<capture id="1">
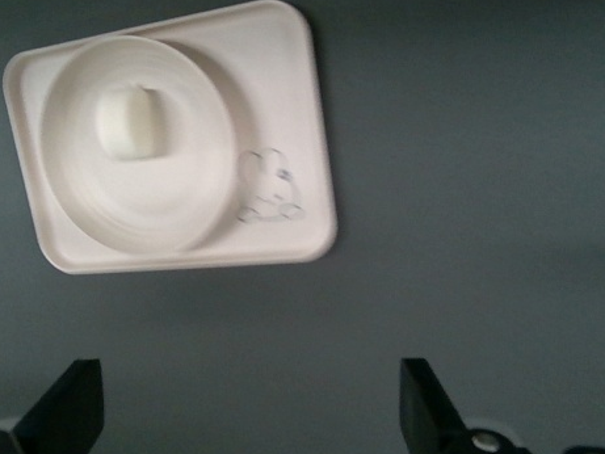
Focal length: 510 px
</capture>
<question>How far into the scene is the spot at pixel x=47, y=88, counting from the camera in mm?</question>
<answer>456</answer>
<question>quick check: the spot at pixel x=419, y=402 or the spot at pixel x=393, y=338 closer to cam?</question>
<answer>spot at pixel x=419, y=402</answer>
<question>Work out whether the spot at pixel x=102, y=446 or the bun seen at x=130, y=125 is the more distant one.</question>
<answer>spot at pixel x=102, y=446</answer>
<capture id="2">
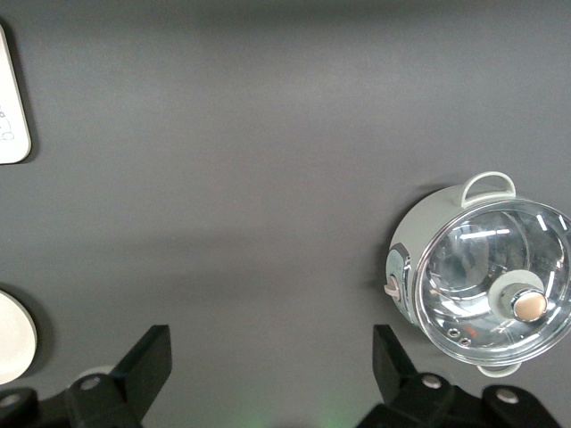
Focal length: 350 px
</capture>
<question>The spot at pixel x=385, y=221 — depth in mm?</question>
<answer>582</answer>
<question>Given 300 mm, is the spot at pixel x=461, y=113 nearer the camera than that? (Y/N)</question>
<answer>N</answer>
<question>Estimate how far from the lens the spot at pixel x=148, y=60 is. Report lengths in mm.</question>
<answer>525</answer>
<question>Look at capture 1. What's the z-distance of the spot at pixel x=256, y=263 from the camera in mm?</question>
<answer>463</answer>
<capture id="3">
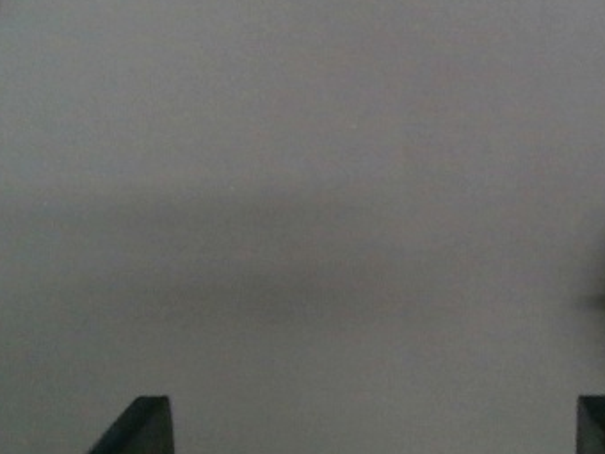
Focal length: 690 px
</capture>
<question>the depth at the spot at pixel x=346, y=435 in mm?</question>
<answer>691</answer>
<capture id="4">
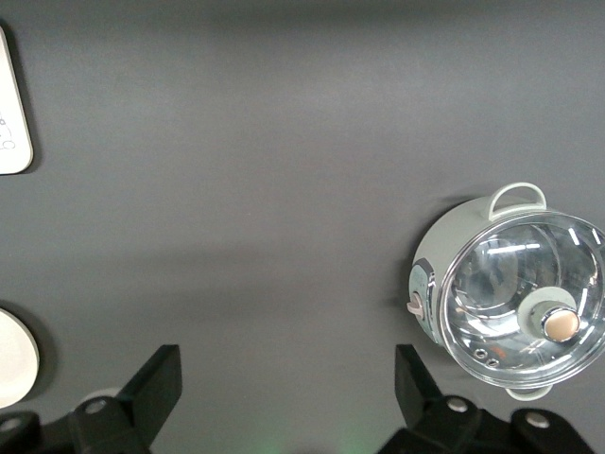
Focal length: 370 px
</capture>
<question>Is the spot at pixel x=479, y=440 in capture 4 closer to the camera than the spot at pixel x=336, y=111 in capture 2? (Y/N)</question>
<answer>Y</answer>
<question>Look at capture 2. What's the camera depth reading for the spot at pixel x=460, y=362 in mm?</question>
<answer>644</answer>
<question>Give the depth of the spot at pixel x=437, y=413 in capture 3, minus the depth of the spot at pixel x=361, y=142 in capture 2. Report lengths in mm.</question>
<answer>113</answer>
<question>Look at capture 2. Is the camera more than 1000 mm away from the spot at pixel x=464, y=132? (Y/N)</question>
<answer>N</answer>
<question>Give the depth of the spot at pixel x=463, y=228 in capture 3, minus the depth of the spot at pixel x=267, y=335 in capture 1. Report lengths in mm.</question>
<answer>127</answer>
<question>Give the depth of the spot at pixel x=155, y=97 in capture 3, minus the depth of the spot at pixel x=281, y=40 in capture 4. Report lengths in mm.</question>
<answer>103</answer>
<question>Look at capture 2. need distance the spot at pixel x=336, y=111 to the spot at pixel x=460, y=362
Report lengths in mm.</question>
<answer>516</answer>
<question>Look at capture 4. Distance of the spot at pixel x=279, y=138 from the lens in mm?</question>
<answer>549</answer>
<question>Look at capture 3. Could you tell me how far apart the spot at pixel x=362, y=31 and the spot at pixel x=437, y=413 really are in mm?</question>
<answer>367</answer>
